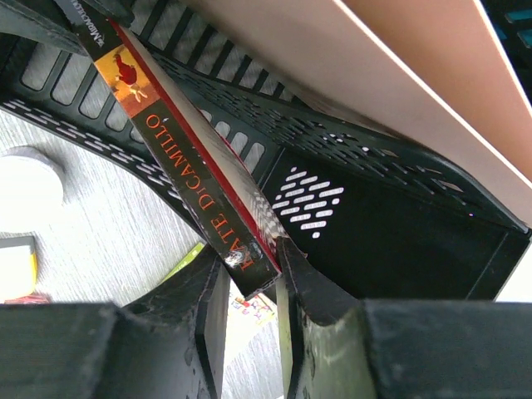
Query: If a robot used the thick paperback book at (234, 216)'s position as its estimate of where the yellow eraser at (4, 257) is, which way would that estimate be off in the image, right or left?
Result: Right
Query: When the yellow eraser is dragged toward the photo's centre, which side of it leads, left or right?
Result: Right
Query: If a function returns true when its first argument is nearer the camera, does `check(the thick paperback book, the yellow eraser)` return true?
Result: Yes
